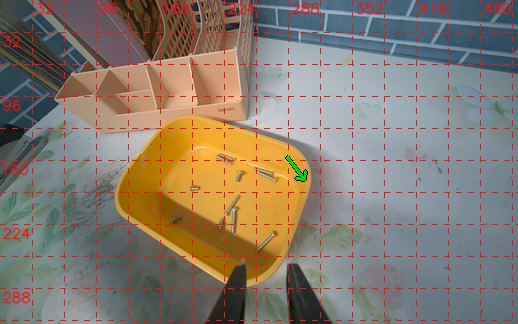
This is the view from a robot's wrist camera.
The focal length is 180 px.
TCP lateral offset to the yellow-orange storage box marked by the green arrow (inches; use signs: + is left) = -2.1
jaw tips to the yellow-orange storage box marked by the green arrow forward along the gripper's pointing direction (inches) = 5.4
